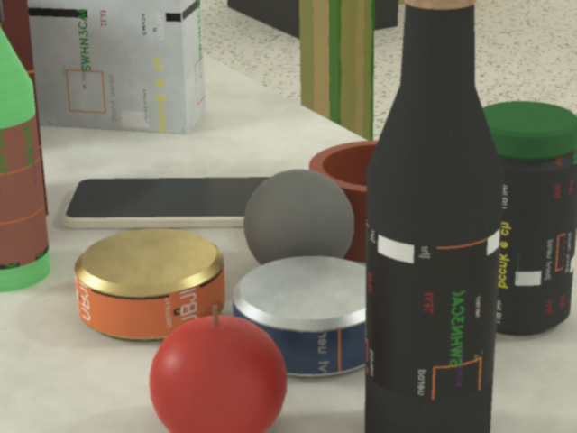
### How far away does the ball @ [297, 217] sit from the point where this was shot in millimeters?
743 mm

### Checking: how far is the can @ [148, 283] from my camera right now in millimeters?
701 mm

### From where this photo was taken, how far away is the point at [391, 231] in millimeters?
553 mm

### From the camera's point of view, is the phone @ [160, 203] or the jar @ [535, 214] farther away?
The phone

